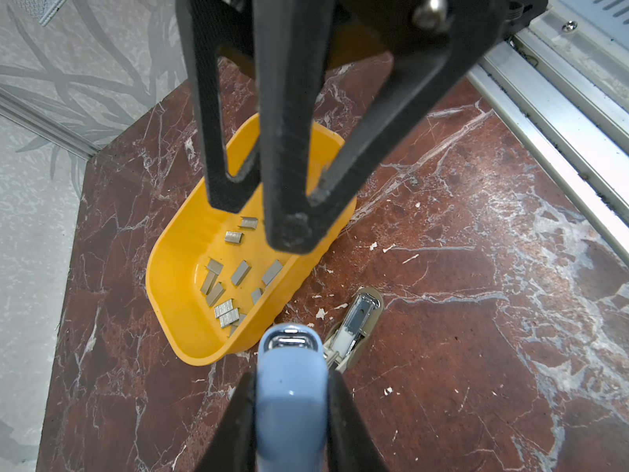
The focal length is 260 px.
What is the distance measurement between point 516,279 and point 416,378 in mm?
106

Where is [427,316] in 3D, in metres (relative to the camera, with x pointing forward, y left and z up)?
(0.231, -0.094, -0.063)

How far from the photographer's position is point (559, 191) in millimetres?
224

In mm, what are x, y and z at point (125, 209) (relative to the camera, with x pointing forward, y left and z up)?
(471, 356, 46)

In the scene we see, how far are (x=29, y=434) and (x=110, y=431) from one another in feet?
0.676

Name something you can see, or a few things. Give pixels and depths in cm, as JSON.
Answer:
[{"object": "blue stapler", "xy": [292, 417], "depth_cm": 7.6}]

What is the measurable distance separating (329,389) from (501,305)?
19.1 cm

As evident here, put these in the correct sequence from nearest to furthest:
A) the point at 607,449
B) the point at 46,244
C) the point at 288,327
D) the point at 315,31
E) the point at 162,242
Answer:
the point at 315,31, the point at 288,327, the point at 607,449, the point at 162,242, the point at 46,244

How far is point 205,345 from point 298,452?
0.731 feet

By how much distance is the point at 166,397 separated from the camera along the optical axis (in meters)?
0.308

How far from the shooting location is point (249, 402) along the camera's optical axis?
76 millimetres

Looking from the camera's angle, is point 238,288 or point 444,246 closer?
point 444,246

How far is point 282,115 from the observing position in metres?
0.058

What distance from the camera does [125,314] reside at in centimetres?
38.1

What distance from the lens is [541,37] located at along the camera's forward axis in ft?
0.877

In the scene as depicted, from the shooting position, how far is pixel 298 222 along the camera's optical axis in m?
0.073

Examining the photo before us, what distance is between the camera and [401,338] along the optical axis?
233 mm

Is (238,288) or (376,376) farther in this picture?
(238,288)
